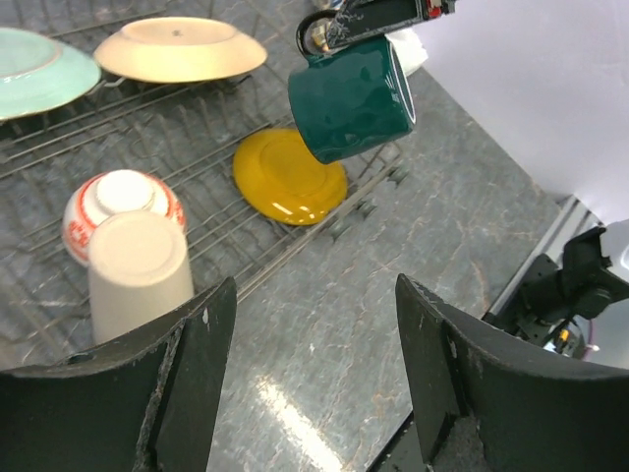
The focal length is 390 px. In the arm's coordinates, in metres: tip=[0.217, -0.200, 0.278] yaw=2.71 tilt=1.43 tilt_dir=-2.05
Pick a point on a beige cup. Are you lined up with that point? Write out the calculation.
Beige cup: at (139, 270)
Where the gripper would land if it went straight down: (225, 394)
Error right in the image ≈ -0.080 m
Error up in the image ≈ 0.047 m
Image right, in the arm's axes = (cos(yaw), sin(yaw)) = (cos(2.71), sin(2.71)) = (-0.908, 0.418)
Image up, in the arm's axes = (-sin(yaw), cos(yaw)) = (-0.418, -0.908)
Move = error right · image right + error up · image up = -0.080 · (-0.908, 0.418) + 0.047 · (-0.418, -0.908) = (0.053, -0.076) m
Goal = tip + move = (0.217, -0.200) + (0.053, -0.076) = (0.270, -0.276) m
Distance to move = √(0.053² + (-0.076)²) = 0.093 m
Lined up (within 0.02 m)? 0.093 ≥ 0.02, so no
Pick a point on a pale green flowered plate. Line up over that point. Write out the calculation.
Pale green flowered plate: at (46, 74)
Where the gripper would land if it went straight down: (225, 394)
Error right in the image ≈ -0.215 m
Error up in the image ≈ 0.262 m
Image right, in the arm's axes = (cos(yaw), sin(yaw)) = (cos(2.71), sin(2.71)) = (-0.908, 0.418)
Image up, in the arm's axes = (-sin(yaw), cos(yaw)) = (-0.418, -0.908)
Move = error right · image right + error up · image up = -0.215 · (-0.908, 0.418) + 0.262 · (-0.418, -0.908) = (0.086, -0.328) m
Goal = tip + move = (0.217, -0.200) + (0.086, -0.328) = (0.303, -0.528) m
Distance to move = √(0.086² + (-0.328)²) = 0.339 m
Lined up before the move (within 0.02 m)? 0.339 ≥ 0.02, so no
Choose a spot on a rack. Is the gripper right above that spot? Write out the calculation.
Rack: at (180, 133)
Where the gripper would land if it went straight down: (225, 394)
Error right in the image ≈ -0.096 m
Error up in the image ≈ 0.302 m
Image right, in the arm's axes = (cos(yaw), sin(yaw)) = (cos(2.71), sin(2.71)) = (-0.908, 0.418)
Image up, in the arm's axes = (-sin(yaw), cos(yaw)) = (-0.418, -0.908)
Move = error right · image right + error up · image up = -0.096 · (-0.908, 0.418) + 0.302 · (-0.418, -0.908) = (-0.039, -0.314) m
Goal = tip + move = (0.217, -0.200) + (-0.039, -0.314) = (0.178, -0.514) m
Distance to move = √((-0.039)² + (-0.314)²) = 0.316 m
Lined up (within 0.02 m)? 0.316 ≥ 0.02, so no
